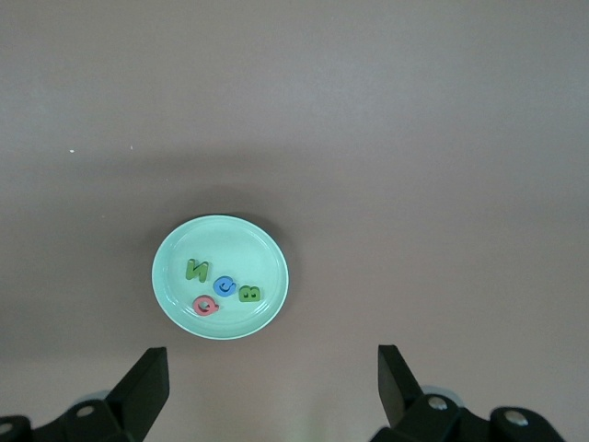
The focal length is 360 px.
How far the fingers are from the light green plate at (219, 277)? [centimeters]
~39 centimeters.
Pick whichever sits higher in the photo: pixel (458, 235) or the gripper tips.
Pixel (458, 235).
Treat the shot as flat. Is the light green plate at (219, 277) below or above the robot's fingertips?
Above.
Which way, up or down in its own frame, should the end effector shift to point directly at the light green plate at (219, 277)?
Down.
